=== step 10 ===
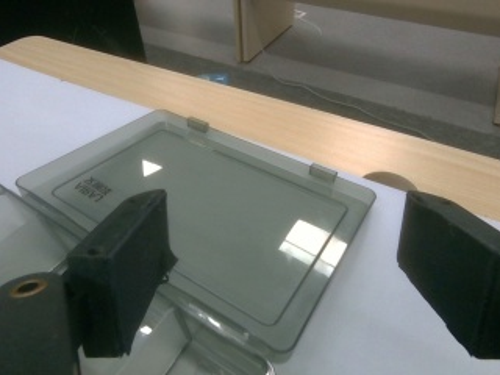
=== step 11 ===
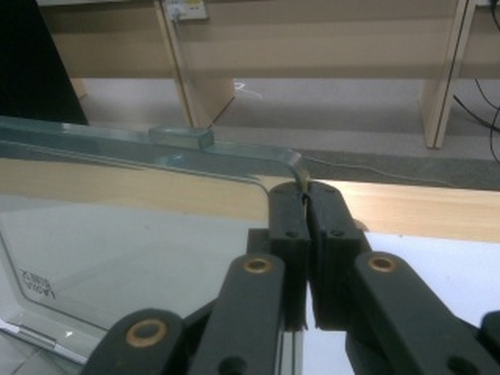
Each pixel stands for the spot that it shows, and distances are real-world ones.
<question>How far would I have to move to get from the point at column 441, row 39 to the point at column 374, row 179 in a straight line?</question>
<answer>23.6 in</answer>
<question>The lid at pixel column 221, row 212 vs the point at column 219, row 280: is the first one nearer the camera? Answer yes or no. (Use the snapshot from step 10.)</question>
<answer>no</answer>
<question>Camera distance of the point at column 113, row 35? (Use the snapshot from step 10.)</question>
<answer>47.5 in</answer>
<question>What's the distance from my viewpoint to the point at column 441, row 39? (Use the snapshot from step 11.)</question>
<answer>50.0 in</answer>
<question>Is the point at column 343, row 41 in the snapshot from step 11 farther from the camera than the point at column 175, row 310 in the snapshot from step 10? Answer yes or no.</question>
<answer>yes</answer>
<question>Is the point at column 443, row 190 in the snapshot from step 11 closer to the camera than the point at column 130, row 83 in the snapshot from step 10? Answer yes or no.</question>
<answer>yes</answer>
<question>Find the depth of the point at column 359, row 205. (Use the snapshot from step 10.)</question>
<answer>8.9 in</answer>
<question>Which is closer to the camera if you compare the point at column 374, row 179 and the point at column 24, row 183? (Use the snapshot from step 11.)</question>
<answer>the point at column 24, row 183</answer>
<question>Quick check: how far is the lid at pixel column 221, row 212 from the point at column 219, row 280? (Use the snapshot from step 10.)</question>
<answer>2.1 in</answer>
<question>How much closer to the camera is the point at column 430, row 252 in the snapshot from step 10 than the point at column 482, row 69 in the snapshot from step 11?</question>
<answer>46.4 in</answer>
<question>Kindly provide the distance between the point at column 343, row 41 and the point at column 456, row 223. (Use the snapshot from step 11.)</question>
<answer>49.6 in</answer>
